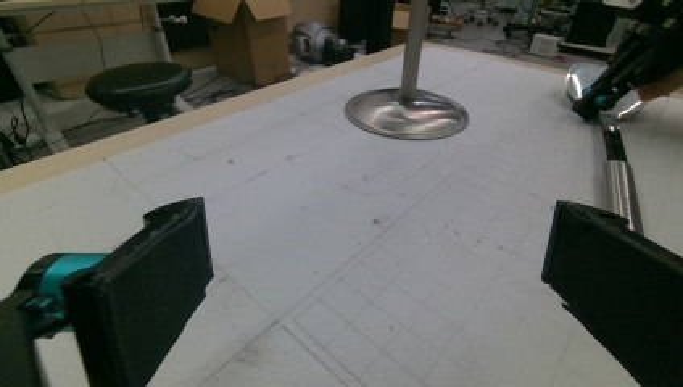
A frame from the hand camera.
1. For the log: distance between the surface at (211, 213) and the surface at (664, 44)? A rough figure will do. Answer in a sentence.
My estimate is 46 centimeters.
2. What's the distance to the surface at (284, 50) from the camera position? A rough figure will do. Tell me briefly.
Approximately 207 centimeters.
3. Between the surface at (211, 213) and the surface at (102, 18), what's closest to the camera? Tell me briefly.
The surface at (211, 213), by the look of it.
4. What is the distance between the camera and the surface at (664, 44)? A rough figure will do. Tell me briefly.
Depth: 35 centimeters.
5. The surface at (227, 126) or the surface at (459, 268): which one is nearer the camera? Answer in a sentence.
The surface at (459, 268) is closer.
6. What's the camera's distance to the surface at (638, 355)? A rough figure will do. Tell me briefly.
Maybe 6 centimeters.
